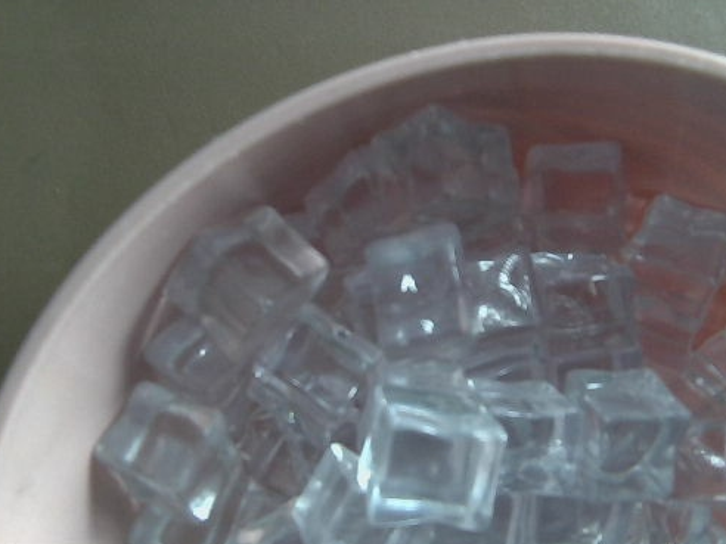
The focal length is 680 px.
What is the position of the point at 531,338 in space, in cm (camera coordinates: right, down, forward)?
(4.0, 1.6, 15.9)

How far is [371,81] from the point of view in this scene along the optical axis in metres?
0.104

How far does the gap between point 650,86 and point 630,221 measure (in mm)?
53

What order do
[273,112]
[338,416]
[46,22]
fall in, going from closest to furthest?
[273,112]
[338,416]
[46,22]

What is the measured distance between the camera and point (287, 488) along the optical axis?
0.170m

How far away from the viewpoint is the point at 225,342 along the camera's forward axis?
0.493 feet

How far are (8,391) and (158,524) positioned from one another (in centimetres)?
6.9

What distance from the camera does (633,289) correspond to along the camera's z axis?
16.2cm

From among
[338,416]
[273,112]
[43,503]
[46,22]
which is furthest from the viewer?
[46,22]

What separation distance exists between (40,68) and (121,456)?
0.371 feet

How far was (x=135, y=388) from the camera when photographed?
0.158 meters

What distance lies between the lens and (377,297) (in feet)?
0.478

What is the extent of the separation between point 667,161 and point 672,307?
3.7 centimetres

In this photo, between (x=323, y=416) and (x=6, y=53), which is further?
(x=6, y=53)

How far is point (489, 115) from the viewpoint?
140mm

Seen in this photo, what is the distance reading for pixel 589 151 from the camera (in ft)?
0.515

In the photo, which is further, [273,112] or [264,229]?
[264,229]

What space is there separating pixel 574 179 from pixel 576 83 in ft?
0.139

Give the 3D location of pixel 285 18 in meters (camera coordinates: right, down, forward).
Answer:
(-0.022, -0.073, 0.198)

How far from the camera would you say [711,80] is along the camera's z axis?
0.109m

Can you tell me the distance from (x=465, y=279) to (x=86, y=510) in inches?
3.81

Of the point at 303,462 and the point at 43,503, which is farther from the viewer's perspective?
the point at 303,462

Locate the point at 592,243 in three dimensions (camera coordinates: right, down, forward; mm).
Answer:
(55, -7, 160)
